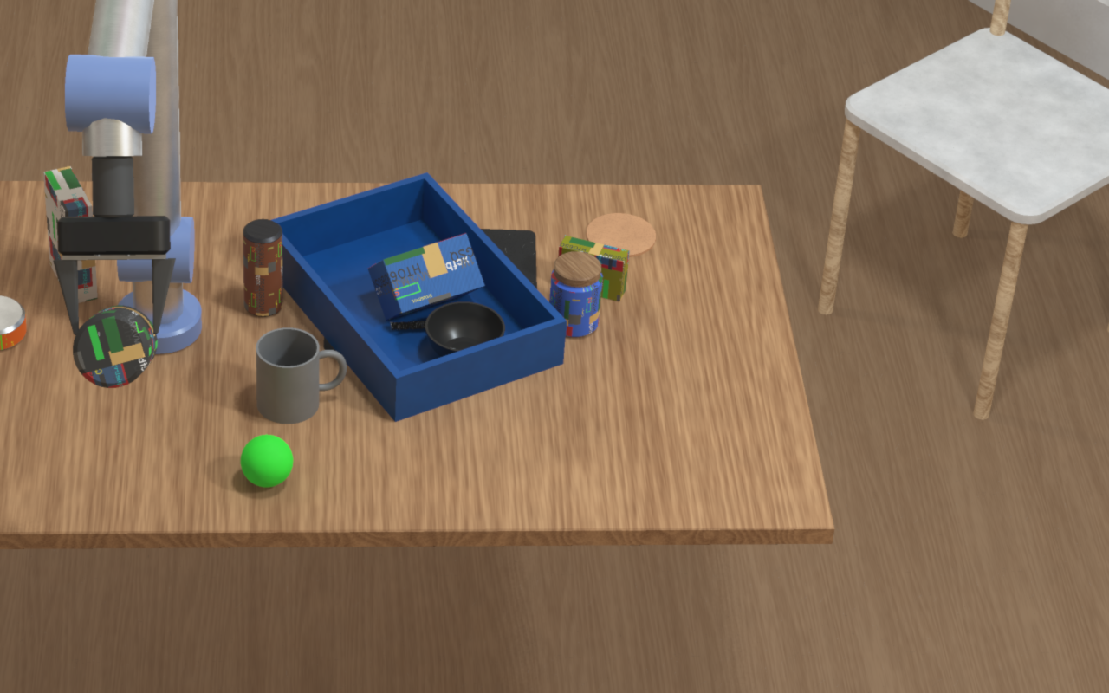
Ranking the jar at <114, 346> and the bowl at <462, 327> by distance from the camera, which comes out farther?
The bowl, it's more distant.
Ranking the surface at <119, 343> and the box at <425, 276> by distance from the camera, which comes out farther?
The box at <425, 276>, it's more distant.
Ranking the surface at <1068, 522> and the mug at <291, 375> by distance from the camera, which comes out farther?
The surface at <1068, 522>, it's more distant.
Ranking the surface at <341, 662> and the surface at <113, 378> by distance from the camera, which comes out farther?
The surface at <341, 662>, it's more distant.
Ranking the surface at <353, 333> and the surface at <125, 18> by distance from the camera, which comes out farther?
The surface at <353, 333>, it's more distant.
What's the spatial distance between the box at <425, 276> and the jar at <114, 346>? A rough figure will do.
About 73 cm.
If I'm looking through this camera, how far away is the surface at <599, 302>? A rough figure will do.
383 cm, roughly.
Next, the distance between the mug at <291, 375> and the bowl at <462, 327>. A rough figure will do.
About 30 cm.
